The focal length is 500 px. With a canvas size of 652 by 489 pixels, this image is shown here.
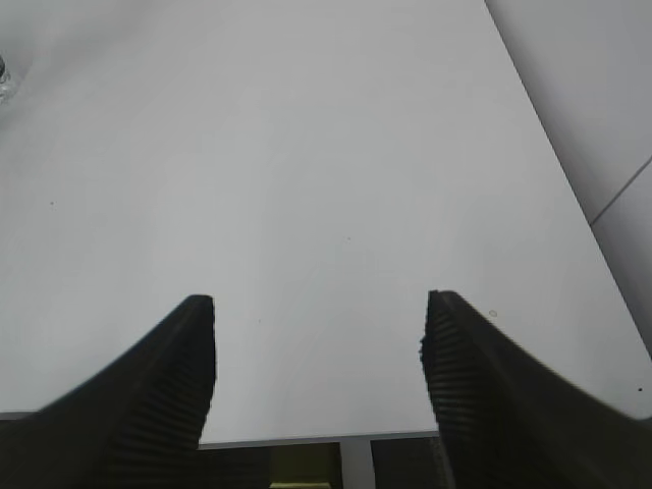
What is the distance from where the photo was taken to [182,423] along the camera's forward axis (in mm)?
96

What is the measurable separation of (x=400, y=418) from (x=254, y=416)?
3.89 inches

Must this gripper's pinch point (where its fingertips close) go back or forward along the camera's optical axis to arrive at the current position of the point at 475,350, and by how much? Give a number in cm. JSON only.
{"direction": "back", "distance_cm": 3.1}

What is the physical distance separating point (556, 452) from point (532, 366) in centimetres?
2.5

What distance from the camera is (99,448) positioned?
6.4 centimetres

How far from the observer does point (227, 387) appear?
33.9 centimetres

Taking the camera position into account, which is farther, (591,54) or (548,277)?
(591,54)

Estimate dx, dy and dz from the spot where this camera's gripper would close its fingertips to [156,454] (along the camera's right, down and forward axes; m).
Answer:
(-0.027, 0.012, -0.040)

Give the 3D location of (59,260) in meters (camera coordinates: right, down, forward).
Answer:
(-0.202, 0.026, 0.378)

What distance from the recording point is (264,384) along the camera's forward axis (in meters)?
0.343

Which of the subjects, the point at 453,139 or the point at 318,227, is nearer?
the point at 318,227

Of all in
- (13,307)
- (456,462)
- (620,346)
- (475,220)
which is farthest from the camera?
(475,220)

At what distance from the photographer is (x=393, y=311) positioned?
38.7 cm

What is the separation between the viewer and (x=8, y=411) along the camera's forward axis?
1.033ft

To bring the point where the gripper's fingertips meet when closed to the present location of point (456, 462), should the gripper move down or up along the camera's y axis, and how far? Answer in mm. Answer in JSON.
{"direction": "down", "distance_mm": 22}

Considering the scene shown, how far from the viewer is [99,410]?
7.3 cm

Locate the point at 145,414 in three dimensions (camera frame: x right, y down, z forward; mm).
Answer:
(-28, 29, 77)

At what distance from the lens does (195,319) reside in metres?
0.102

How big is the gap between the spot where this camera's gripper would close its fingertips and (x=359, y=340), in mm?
257

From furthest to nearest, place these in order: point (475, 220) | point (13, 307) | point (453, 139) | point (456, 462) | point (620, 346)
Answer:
point (453, 139), point (475, 220), point (620, 346), point (13, 307), point (456, 462)

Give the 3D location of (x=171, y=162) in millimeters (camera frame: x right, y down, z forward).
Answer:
(-140, -56, 446)

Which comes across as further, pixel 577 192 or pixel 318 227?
pixel 577 192

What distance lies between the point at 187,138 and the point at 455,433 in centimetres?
41.5

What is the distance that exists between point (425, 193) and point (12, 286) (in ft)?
1.113

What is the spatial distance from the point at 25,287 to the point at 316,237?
0.217 meters

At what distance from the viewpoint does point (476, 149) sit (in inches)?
19.80

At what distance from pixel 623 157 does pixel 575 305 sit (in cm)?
16.8
